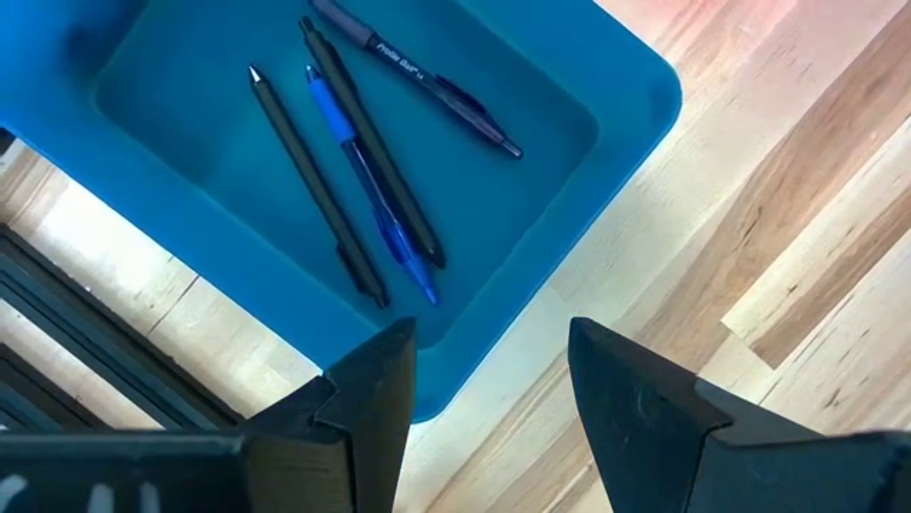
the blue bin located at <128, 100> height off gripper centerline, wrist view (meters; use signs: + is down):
-0.053
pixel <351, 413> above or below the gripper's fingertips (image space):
below
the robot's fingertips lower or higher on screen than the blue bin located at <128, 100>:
lower
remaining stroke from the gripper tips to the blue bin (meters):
0.165
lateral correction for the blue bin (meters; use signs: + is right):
-0.190
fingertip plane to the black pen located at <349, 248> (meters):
0.139
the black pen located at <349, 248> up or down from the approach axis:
down
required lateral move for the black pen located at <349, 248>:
left
